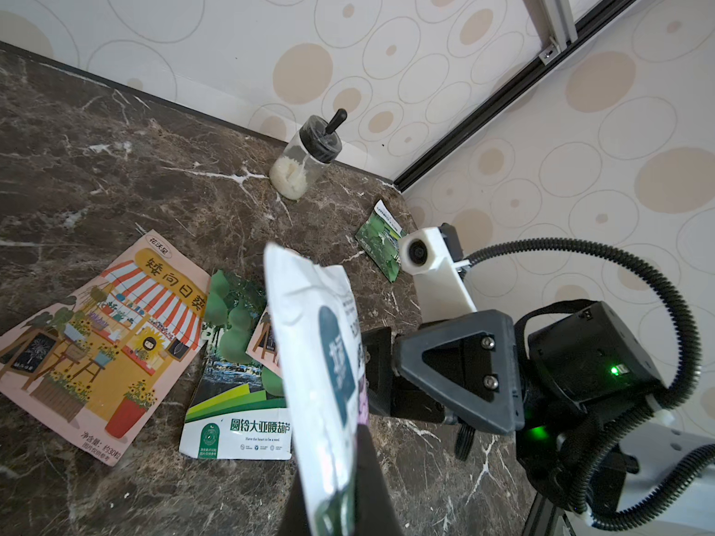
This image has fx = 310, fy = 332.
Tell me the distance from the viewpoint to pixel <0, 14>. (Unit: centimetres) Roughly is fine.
About 29cm
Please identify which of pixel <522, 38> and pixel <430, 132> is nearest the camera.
Pixel <522, 38>
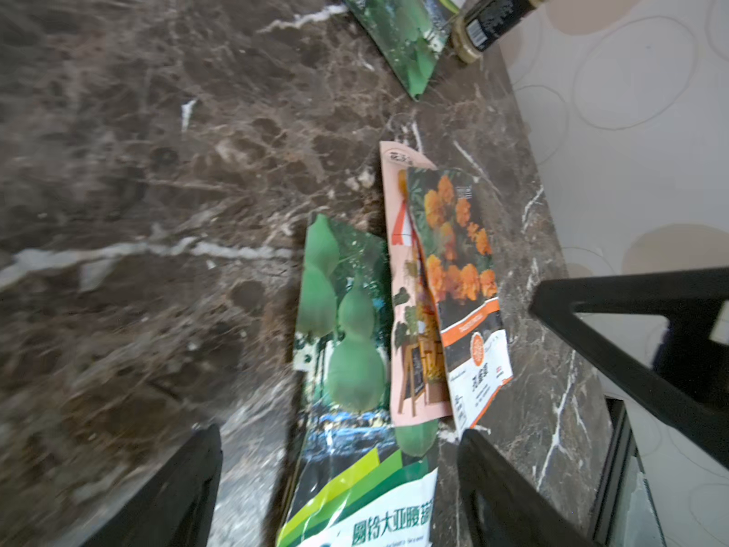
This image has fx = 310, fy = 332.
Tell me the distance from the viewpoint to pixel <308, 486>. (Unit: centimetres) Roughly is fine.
About 14cm
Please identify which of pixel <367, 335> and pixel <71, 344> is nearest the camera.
Pixel <71, 344>
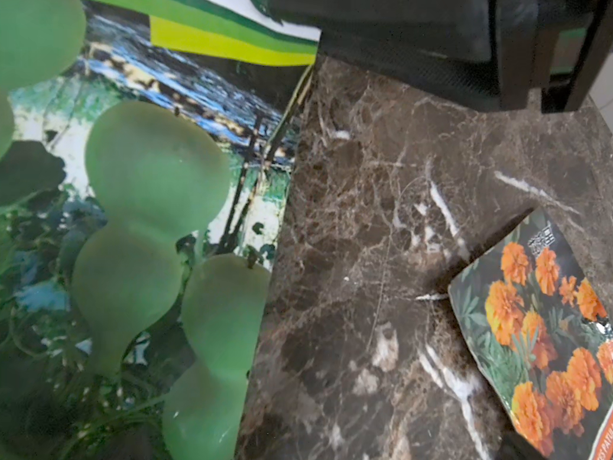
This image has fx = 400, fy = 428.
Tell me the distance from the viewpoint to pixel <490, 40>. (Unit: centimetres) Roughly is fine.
About 10cm
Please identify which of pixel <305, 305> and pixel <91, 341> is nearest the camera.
Pixel <91, 341>
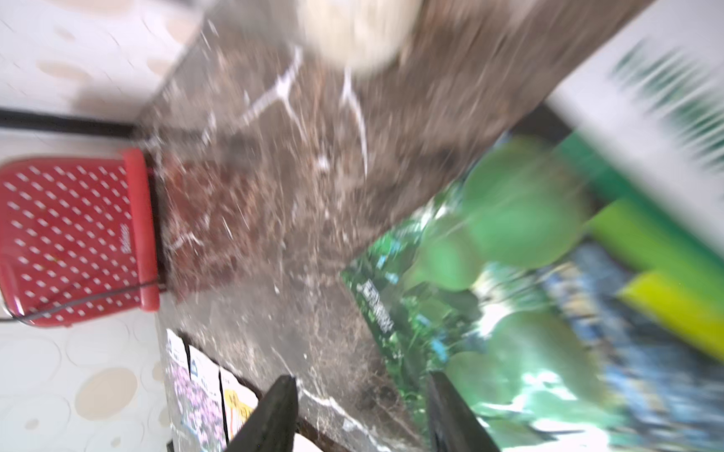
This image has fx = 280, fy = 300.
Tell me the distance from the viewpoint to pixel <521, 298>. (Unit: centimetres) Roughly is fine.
About 11cm
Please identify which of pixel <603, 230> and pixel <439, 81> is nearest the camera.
Pixel <603, 230>
